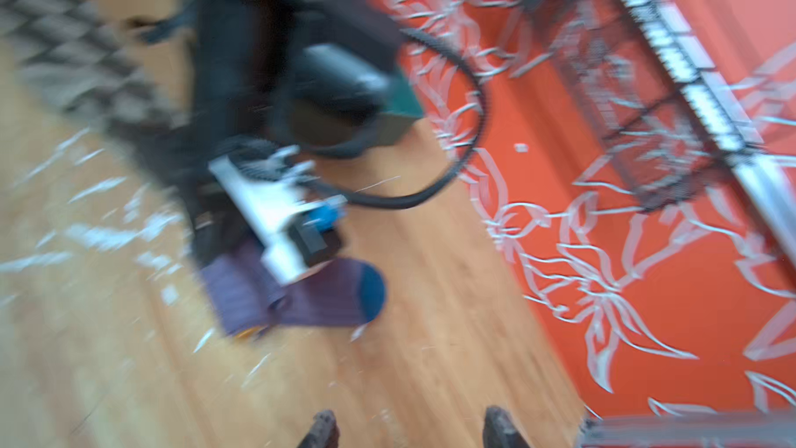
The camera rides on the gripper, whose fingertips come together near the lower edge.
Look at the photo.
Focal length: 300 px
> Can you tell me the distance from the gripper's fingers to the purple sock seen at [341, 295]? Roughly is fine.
0.28 meters
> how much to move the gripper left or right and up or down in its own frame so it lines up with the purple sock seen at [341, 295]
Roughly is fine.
left 0.08 meters, then down 0.12 meters
